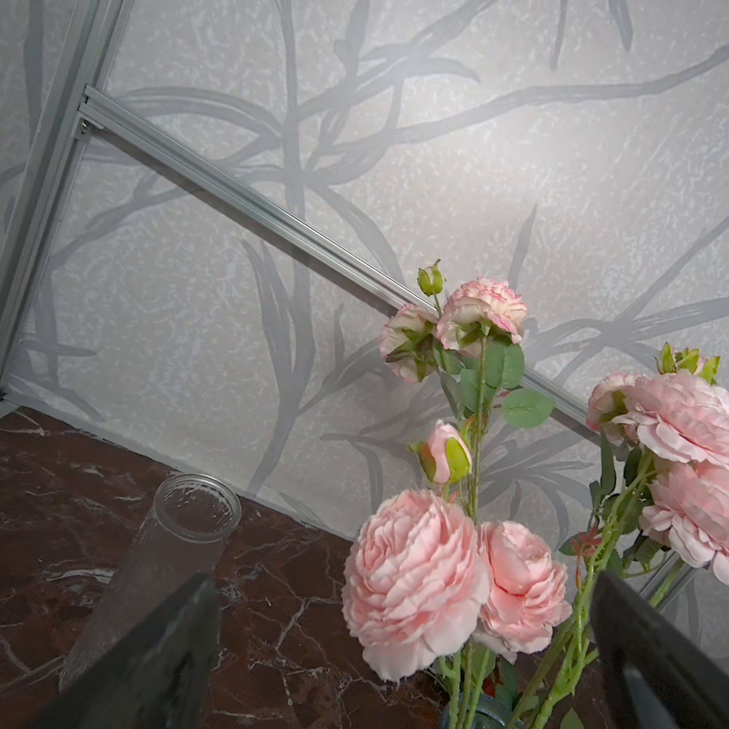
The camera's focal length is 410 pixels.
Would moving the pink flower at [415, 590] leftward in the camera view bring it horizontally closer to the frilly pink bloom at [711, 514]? No
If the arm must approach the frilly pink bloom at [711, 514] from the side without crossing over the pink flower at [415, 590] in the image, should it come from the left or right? Right
